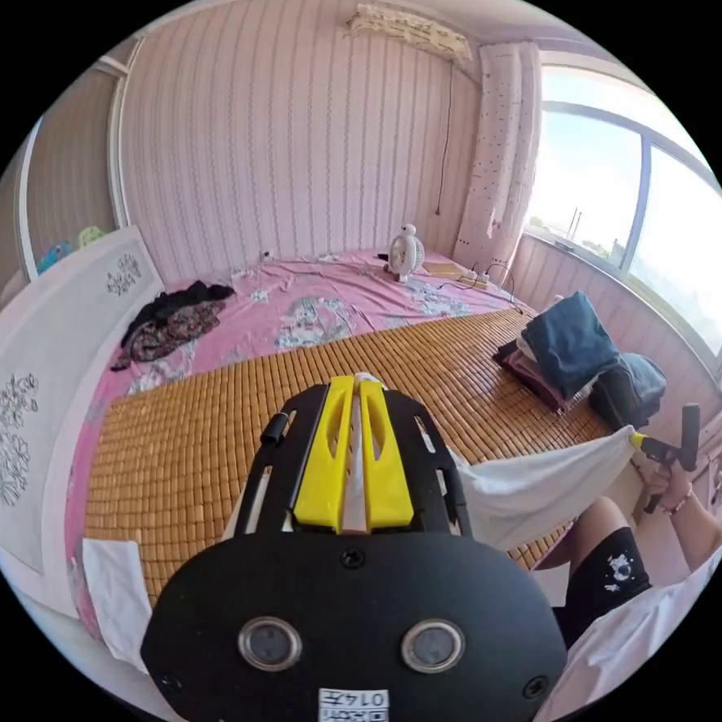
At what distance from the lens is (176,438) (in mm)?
456

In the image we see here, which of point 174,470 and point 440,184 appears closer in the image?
point 174,470

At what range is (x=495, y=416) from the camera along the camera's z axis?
1.759ft

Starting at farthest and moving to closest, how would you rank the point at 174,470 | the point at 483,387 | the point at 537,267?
the point at 537,267 > the point at 483,387 > the point at 174,470

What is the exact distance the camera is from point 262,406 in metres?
0.551

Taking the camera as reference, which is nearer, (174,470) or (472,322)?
(174,470)

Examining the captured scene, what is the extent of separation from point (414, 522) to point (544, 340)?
66.9 cm

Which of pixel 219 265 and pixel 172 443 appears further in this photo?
pixel 219 265

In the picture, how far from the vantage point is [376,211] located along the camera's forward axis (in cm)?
153.8

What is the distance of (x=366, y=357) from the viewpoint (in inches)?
27.74

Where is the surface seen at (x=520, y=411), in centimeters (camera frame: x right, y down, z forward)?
(45.6, 13.6, 54.8)

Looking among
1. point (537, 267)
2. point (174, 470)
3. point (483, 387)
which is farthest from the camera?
point (537, 267)

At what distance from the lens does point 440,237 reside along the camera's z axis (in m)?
1.828

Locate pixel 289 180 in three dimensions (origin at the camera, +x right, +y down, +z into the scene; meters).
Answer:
(-0.468, -1.199, 1.206)

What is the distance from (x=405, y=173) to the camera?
140.2cm

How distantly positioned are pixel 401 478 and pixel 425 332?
2.621 feet

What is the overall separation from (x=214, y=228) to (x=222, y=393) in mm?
1307

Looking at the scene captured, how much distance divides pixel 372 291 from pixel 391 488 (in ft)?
3.518

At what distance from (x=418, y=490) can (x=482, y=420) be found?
562mm

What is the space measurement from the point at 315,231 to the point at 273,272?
47.7cm

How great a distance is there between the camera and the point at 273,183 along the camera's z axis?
1181mm

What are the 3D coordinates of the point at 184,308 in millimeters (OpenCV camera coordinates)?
(-779, -246, 830)

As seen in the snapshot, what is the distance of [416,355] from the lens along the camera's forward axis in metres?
0.717
